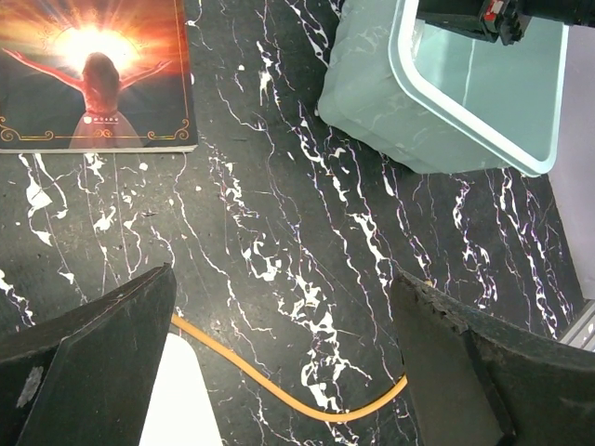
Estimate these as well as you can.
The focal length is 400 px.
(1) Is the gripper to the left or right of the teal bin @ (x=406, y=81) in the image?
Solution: Left
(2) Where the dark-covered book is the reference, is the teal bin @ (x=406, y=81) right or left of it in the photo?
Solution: Right
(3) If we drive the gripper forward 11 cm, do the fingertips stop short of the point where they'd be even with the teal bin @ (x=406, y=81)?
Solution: Yep
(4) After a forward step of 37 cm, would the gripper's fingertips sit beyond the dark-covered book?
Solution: Yep
